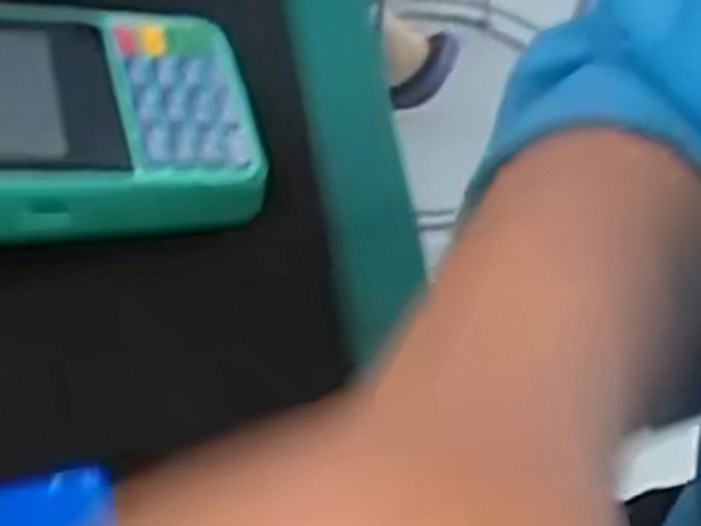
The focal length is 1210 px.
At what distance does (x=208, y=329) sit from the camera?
1.349ft

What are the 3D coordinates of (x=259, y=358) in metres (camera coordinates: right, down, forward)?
(-0.032, 0.033, 0.422)

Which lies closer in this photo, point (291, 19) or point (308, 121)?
point (308, 121)

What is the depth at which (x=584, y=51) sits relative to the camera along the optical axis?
349 mm

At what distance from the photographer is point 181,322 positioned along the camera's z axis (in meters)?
0.41

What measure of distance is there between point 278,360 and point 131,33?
0.409ft

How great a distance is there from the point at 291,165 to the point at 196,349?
0.07 meters

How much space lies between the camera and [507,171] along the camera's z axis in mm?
313

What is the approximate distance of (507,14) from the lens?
5.304ft

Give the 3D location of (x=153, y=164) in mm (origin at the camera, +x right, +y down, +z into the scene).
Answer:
(-56, -28, 342)

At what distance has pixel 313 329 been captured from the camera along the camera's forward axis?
416 millimetres

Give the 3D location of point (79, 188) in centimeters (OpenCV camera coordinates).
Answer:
(-7.5, -2.1, 32.9)

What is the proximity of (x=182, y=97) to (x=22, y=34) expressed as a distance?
52 millimetres

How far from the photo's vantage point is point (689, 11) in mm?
311

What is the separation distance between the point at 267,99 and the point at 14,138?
0.10m

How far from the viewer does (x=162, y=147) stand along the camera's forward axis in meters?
0.34

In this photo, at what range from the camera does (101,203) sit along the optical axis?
33.7 cm

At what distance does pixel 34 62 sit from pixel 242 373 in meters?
0.13
